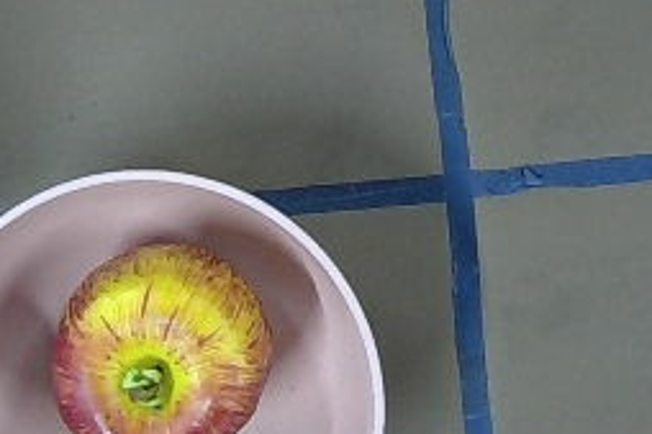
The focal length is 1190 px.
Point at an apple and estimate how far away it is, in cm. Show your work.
Pixel: (165, 342)
Opposite edges: (82, 281), (233, 432)
Apparent size = √((233 - 82)² + (432 - 281)²) = 214 px
Physical size ≈ 6.8 cm
Distance = focal length · physical size / apparent size = 1190 · 6.8 / 214 = 37.8 cm
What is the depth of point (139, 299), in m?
0.376
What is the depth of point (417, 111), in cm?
43.3
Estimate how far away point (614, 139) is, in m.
0.430
